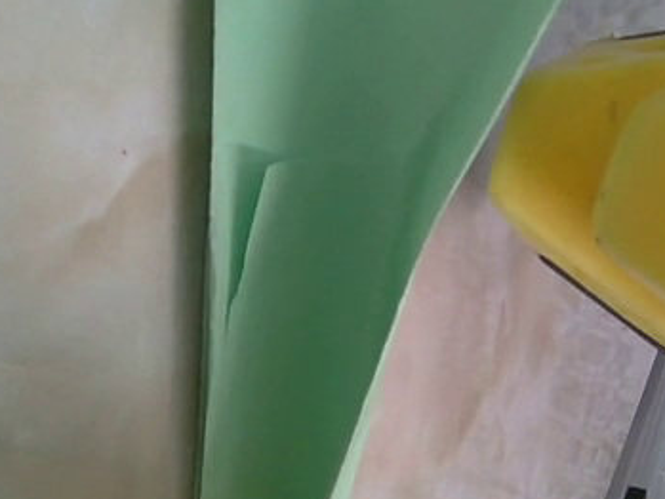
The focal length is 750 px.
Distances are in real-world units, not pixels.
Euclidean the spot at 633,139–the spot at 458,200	7.8 centimetres
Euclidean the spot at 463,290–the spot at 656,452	48.9 centimetres
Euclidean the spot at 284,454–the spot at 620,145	4.9 centimetres
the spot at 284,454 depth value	8.7 centimetres
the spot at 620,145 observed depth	7.2 centimetres
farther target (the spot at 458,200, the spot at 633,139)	the spot at 458,200
